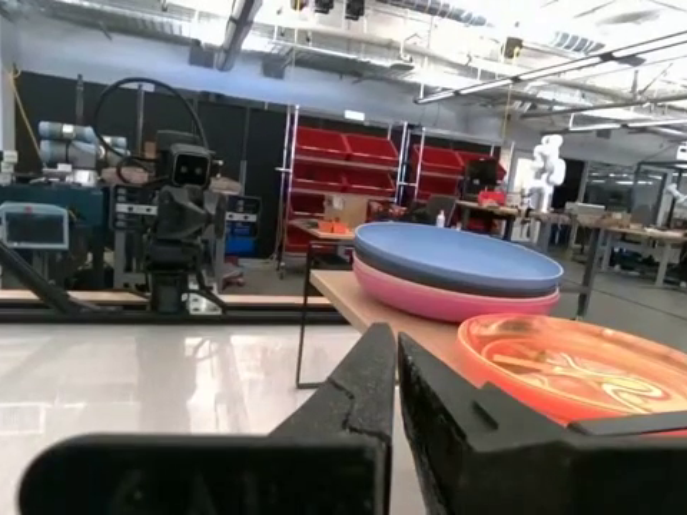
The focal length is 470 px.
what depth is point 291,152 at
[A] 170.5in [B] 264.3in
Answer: [A]
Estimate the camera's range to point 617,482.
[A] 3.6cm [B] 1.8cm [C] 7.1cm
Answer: [A]
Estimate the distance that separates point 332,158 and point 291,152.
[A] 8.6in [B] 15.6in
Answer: [B]
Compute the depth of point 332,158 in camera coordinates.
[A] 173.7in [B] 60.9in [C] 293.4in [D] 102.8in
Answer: [A]
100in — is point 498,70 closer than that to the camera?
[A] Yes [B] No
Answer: [B]
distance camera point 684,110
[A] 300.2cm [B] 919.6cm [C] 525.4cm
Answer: [C]
